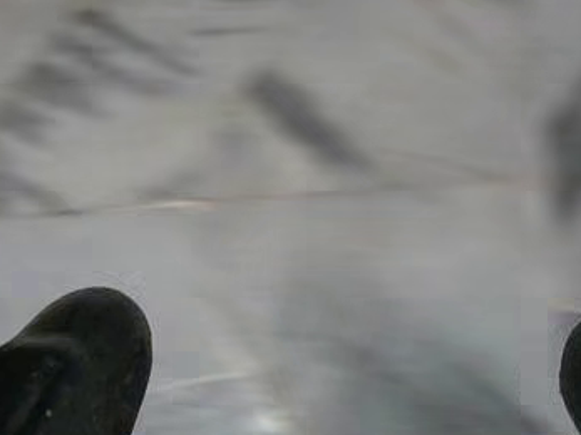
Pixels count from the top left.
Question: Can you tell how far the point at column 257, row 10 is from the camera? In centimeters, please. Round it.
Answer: The depth is 86 centimeters.

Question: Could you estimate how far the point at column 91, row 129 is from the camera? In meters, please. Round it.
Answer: It's roughly 0.82 meters from the lens.

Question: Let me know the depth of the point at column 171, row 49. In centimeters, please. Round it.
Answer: 85 centimeters or so.

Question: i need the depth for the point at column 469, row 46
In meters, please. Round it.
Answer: Roughly 0.84 meters from the viewpoint.

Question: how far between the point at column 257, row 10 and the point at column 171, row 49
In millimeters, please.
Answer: The distance is about 115 millimeters.

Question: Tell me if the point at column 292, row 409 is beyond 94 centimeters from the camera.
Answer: Nope.

